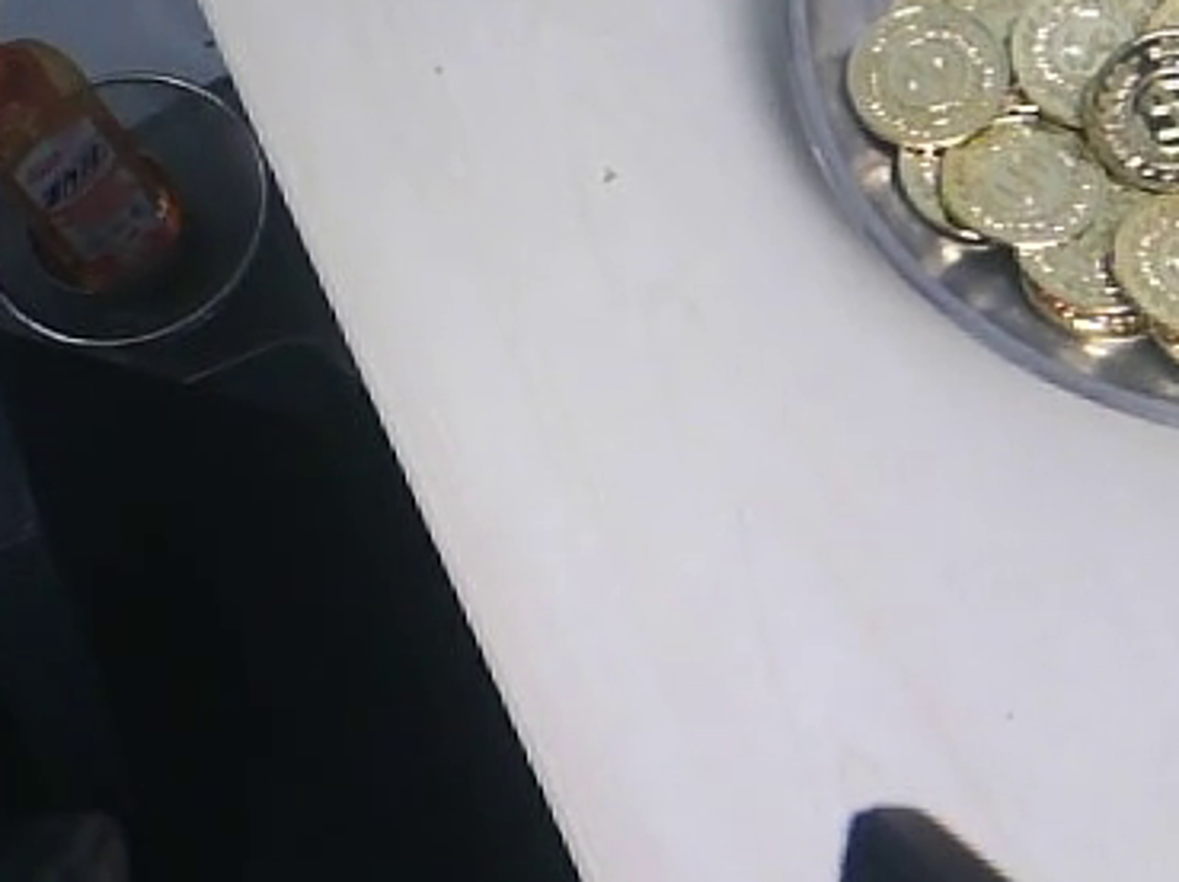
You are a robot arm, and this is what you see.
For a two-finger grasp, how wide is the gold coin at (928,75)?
3.4 cm
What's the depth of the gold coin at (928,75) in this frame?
35.1 cm
